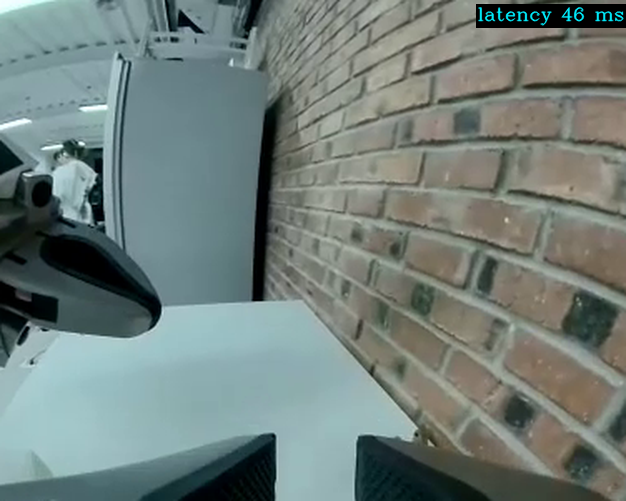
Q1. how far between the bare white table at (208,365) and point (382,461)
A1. 40.5 cm

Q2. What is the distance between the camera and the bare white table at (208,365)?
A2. 38.8 cm

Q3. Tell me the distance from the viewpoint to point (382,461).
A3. 6.4 cm

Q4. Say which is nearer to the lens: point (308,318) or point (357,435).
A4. point (357,435)

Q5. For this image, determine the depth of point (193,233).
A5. 89.6 cm

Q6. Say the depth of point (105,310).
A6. 12.5 cm

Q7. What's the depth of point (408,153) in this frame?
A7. 36.4 cm

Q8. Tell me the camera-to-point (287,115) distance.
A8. 89.8 cm

